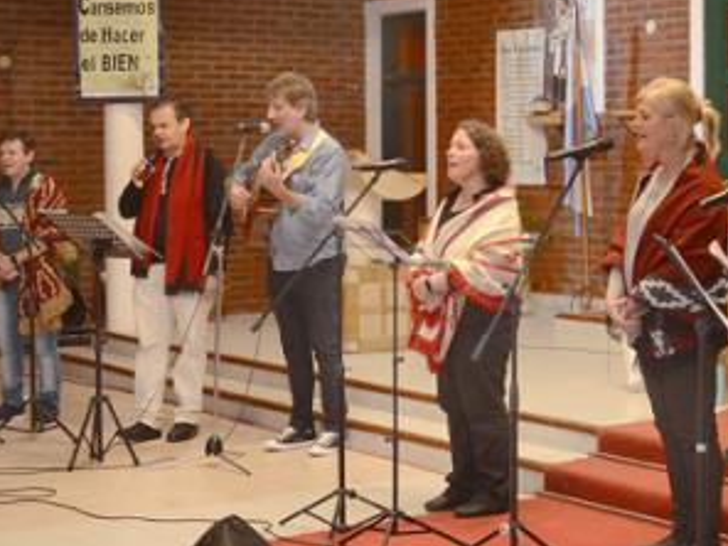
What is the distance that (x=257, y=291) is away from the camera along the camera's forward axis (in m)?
13.8

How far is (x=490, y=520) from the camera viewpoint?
6.59 m

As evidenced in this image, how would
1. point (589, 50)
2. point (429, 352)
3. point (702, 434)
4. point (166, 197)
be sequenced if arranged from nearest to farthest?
point (702, 434)
point (429, 352)
point (166, 197)
point (589, 50)

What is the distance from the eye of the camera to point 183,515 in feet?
22.7

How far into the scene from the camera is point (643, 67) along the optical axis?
11.6 meters

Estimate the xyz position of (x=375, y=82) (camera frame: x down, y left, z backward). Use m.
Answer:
(-1.61, -0.09, -14.27)

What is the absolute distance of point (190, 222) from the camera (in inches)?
325

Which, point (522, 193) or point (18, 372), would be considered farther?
point (522, 193)

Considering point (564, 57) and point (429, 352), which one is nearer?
point (429, 352)

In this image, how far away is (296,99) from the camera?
7.49 meters

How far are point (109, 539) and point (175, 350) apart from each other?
14.2 feet

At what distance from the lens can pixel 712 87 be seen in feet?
36.8

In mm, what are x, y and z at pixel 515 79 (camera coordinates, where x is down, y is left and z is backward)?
(-1447, -1130, -12548)

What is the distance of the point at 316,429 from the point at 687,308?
382cm

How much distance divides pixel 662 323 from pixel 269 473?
2.84 meters

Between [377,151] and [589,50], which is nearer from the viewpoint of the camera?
[589,50]

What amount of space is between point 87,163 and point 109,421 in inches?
169

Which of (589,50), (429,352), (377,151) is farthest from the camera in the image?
(377,151)

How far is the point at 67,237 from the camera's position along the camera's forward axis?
8.16 meters

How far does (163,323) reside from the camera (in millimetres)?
8459

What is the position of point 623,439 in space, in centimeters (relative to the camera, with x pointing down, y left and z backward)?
(72, -112, -722)

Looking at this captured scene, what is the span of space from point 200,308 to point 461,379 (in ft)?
7.52

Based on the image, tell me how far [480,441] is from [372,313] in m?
4.17
